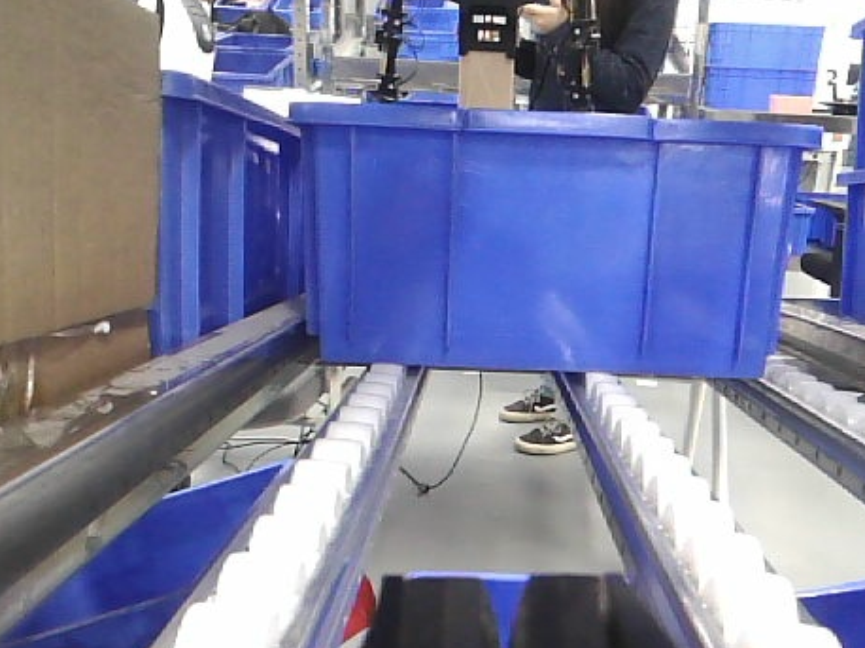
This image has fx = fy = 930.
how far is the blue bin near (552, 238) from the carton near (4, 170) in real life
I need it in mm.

360 millimetres

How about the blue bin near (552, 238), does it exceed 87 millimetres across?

yes

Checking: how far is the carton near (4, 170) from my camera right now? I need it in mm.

341 millimetres

